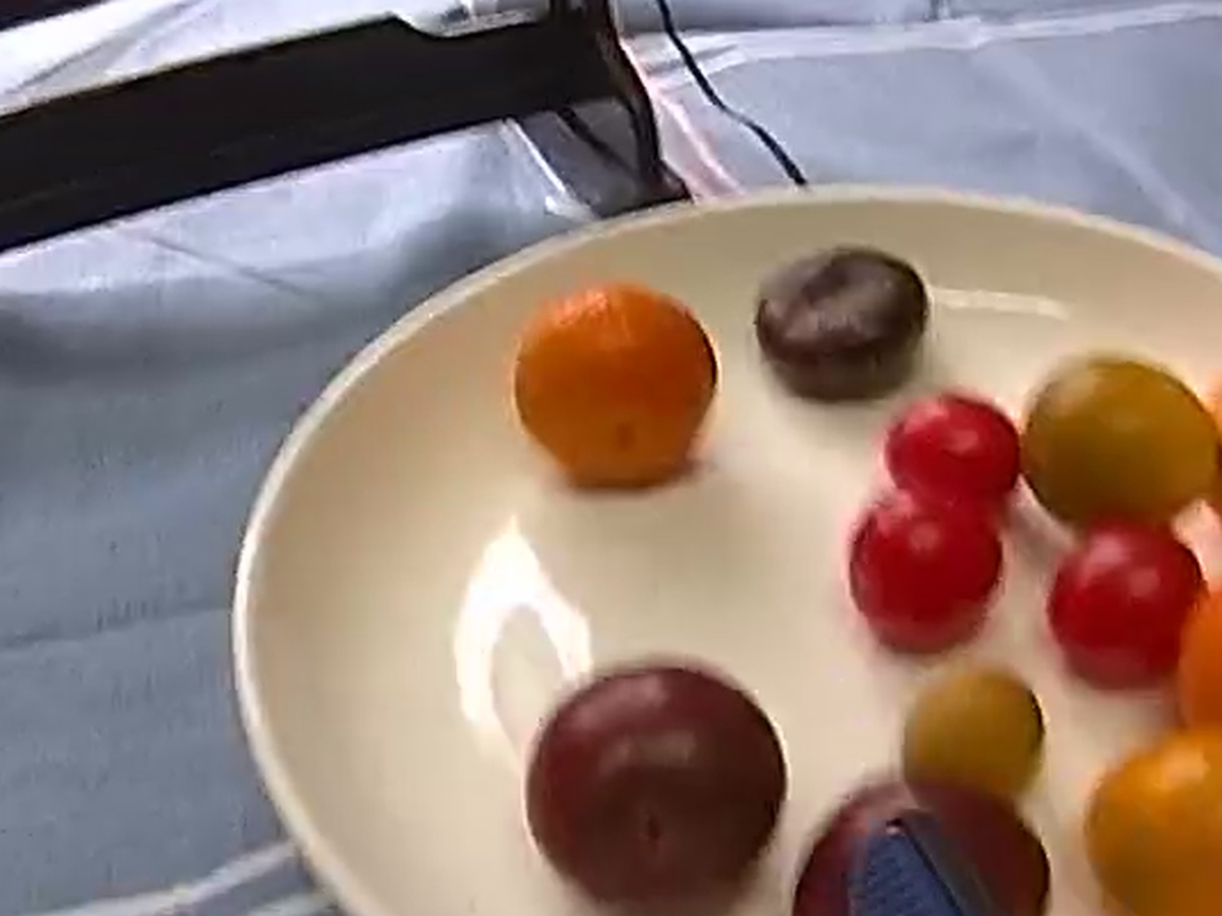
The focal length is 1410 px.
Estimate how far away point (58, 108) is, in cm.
38.7
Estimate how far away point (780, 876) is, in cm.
22.5
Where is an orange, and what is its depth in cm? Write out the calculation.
Pixel: (613, 380)
Endpoints: (512, 386), (716, 386)
Size in the image = 716 - 512 = 204 px
True size ≈ 4.5 cm
Depth = focal length * true size / size in the image = 1410 * 4.5 / 204 = 31.1 cm
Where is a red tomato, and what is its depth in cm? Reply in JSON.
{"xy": [1134, 585], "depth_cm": 23.1}
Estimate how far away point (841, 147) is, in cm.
43.4
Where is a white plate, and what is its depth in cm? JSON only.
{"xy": [435, 585], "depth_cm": 28.6}
